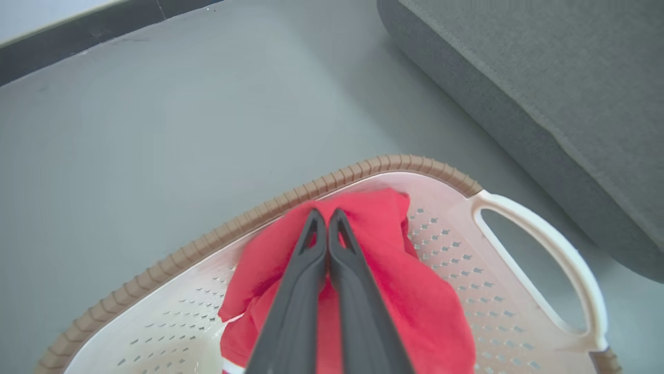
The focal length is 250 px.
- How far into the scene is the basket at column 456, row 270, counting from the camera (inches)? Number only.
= 8.9
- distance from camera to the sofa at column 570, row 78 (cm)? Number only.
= 21.9
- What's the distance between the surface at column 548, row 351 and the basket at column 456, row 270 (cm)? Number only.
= 8.3
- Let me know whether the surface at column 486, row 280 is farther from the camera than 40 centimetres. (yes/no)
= No.
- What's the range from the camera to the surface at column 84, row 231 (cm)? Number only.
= 33.3
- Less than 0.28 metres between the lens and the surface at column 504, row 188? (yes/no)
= No.
